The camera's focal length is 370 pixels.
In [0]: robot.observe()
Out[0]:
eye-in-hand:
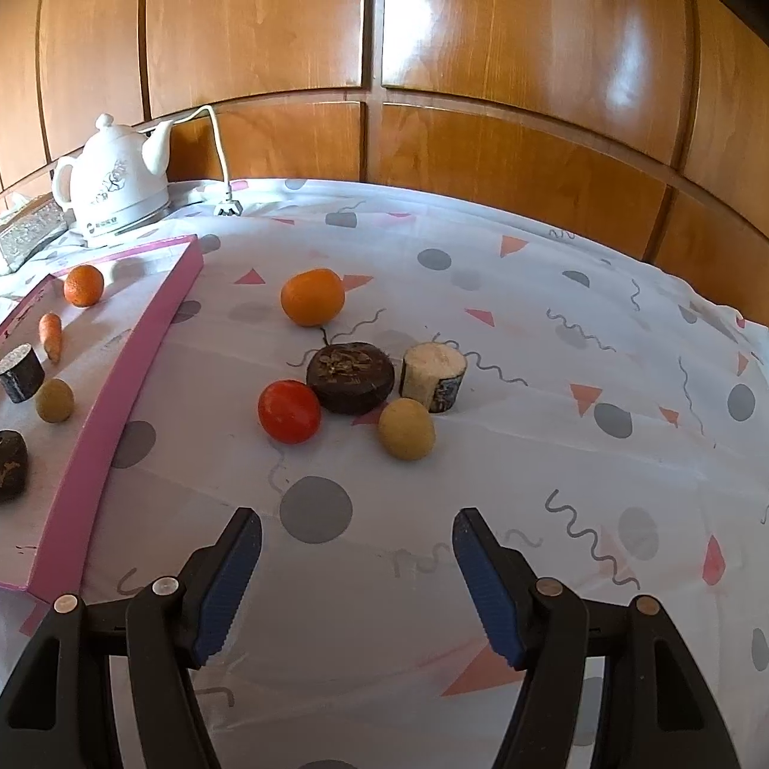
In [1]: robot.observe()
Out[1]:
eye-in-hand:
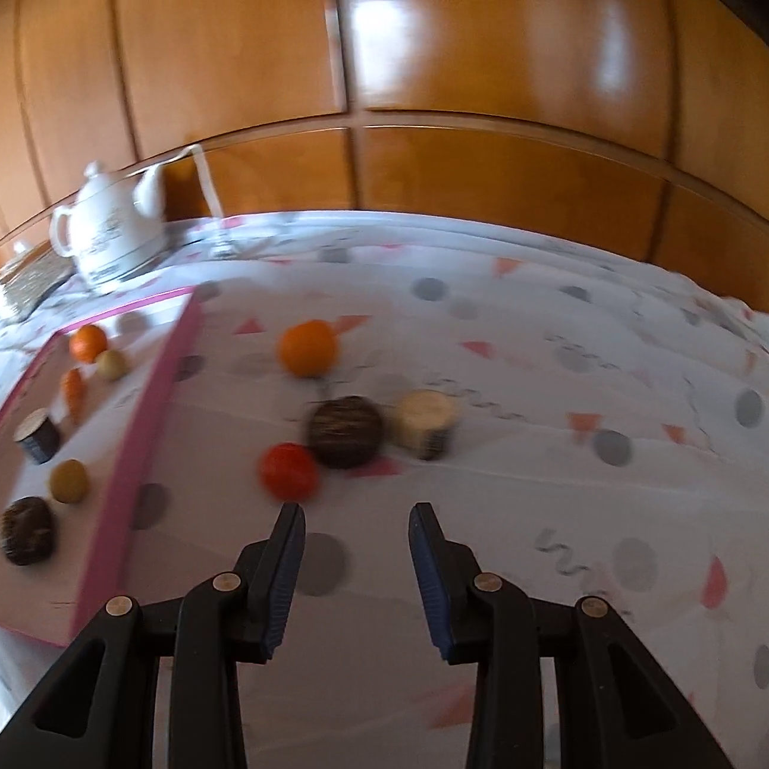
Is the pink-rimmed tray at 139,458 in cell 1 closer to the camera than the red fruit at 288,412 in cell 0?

Nope

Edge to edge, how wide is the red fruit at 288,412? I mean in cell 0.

2.9 centimeters

